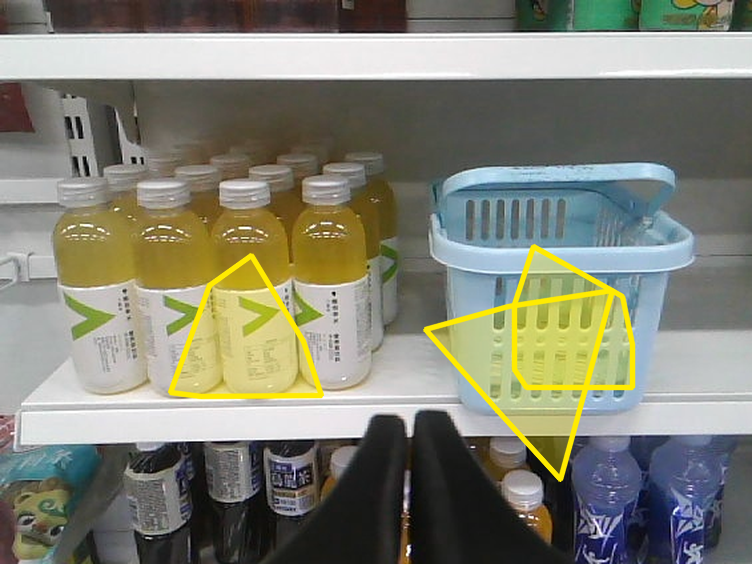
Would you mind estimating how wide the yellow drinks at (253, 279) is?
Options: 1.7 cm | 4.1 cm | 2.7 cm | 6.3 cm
6.3 cm
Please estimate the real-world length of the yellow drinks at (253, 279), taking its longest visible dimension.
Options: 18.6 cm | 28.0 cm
18.6 cm
